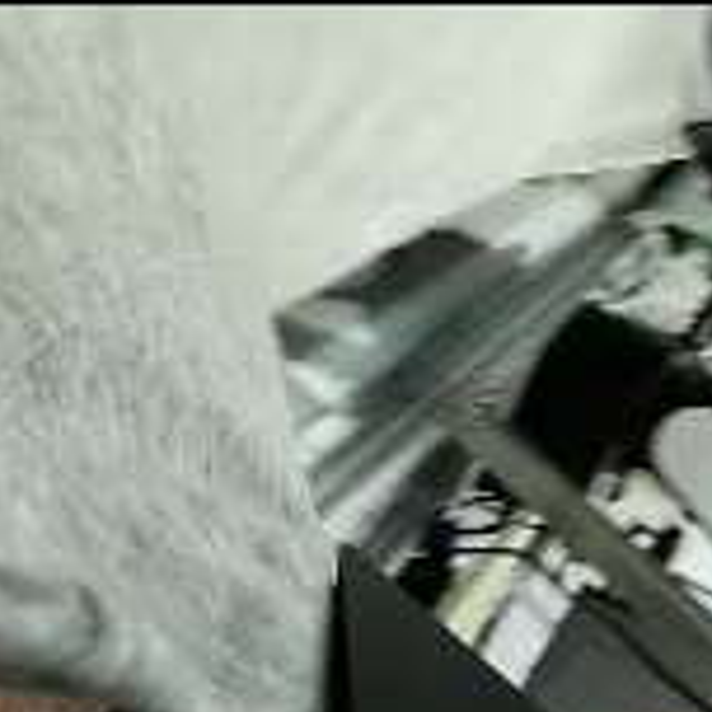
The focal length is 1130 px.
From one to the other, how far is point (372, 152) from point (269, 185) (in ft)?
0.186

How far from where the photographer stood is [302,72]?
273mm

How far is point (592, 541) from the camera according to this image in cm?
52.0

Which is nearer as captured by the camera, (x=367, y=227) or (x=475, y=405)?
(x=367, y=227)

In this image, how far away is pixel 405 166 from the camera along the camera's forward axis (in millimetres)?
365

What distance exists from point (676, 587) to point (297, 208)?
29.3cm

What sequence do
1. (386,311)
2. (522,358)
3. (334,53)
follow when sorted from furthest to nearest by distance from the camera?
1. (522,358)
2. (386,311)
3. (334,53)

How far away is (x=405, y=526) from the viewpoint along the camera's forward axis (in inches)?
27.30

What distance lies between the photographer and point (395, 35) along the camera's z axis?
308 mm

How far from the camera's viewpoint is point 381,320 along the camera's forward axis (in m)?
0.442

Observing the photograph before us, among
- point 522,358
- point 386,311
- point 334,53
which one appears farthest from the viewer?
point 522,358

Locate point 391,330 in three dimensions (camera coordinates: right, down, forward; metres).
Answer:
(0.014, -0.010, 0.460)

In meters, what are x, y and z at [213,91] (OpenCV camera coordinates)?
(-0.030, -0.056, 0.242)

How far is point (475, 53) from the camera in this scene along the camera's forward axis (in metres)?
0.365

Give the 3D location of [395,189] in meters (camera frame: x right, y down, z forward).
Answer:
(0.013, -0.054, 0.368)

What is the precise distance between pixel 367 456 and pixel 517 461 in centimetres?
7.8

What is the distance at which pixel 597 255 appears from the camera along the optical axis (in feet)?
2.560

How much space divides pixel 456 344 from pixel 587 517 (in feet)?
0.385

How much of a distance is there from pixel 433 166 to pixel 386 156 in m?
0.044

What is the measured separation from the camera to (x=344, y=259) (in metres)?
0.358

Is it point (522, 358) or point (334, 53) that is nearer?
point (334, 53)

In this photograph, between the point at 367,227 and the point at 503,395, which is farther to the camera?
the point at 503,395

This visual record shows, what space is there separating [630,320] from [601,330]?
0.028 meters
